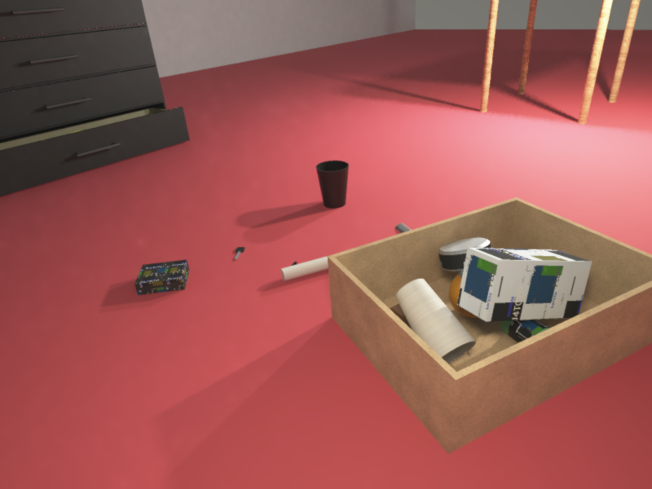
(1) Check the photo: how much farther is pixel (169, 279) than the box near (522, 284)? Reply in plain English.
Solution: Taking the box near (522, 284) as the reference, pixel (169, 279) is farther away by 24.0 centimeters.
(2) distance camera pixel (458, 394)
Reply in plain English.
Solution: Pixel (458, 394) lies at roughly 49.4 centimeters from the camera.
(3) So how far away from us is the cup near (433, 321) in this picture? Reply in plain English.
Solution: The depth at the cup near (433, 321) is 62.6 centimeters.
